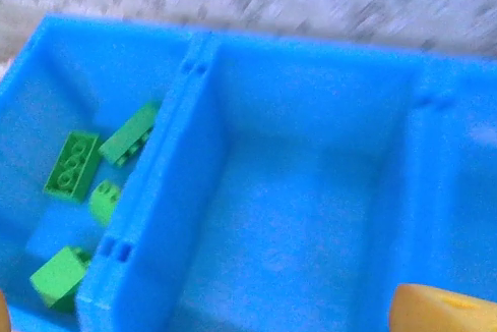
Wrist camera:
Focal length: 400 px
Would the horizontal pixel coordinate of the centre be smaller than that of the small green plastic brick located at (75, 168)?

No.

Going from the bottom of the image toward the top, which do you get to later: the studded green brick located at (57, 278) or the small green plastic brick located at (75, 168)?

The small green plastic brick.

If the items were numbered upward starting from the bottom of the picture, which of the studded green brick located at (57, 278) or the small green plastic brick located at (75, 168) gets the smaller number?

The studded green brick.

